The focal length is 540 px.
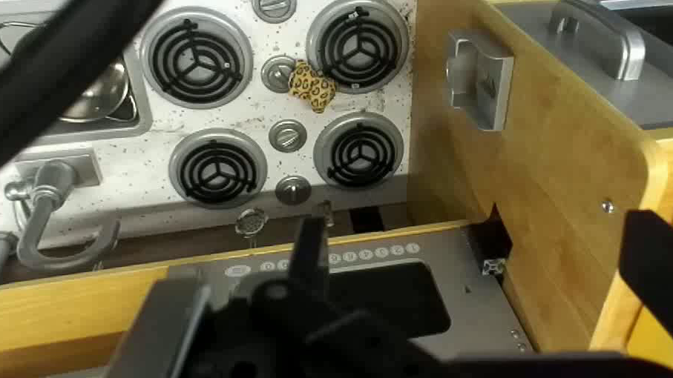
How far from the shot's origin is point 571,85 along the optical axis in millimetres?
378

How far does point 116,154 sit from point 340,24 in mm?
345

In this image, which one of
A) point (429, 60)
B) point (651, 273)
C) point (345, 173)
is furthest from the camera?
point (345, 173)

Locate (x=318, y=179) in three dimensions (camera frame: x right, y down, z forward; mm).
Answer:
(-26, -14, 821)

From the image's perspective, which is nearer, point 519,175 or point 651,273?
point 651,273

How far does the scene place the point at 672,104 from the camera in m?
0.356

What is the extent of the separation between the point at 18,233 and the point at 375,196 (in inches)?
19.88

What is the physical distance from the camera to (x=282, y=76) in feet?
2.348

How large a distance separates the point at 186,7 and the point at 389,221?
0.431 metres

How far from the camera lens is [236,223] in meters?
0.839

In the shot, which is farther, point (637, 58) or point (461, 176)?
point (461, 176)

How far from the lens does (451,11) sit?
57.8 centimetres

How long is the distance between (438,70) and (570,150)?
283mm

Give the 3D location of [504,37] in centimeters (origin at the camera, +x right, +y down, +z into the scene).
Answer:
(14.8, -13.4, 46.7)

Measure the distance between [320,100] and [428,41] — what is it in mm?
169

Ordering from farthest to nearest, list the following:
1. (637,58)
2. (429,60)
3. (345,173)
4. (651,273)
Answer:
(345,173), (429,60), (637,58), (651,273)

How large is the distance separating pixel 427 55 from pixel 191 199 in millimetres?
397

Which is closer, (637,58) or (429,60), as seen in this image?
(637,58)

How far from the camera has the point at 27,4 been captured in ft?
2.006

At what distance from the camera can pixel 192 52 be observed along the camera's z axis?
2.216ft

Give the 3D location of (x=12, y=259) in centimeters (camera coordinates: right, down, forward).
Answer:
(-44.4, 9.6, 79.6)

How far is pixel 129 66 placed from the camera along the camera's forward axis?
67.6cm

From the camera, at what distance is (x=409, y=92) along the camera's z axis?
753 mm
